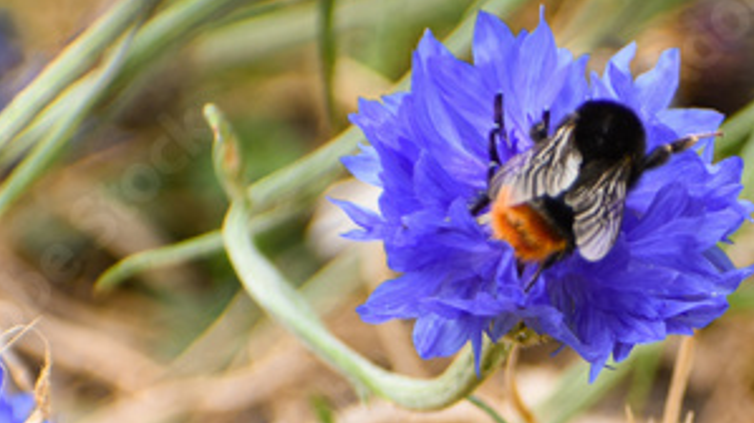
Input: gripper aperture needed for the blue cornflower at (x=480, y=263)?
Output: A gripper closing on the blue cornflower at (x=480, y=263) needs an opening of about 3.7 cm.
Input: How far does the blue cornflower at (x=480, y=263) lie from the point of view of this shot?
Output: The distance between the lens and the blue cornflower at (x=480, y=263) is 17.1 cm.
Input: Checking: how far is the bumblebee at (x=568, y=182) from my camera right now?
Output: The bumblebee at (x=568, y=182) is at a depth of 16.7 cm.
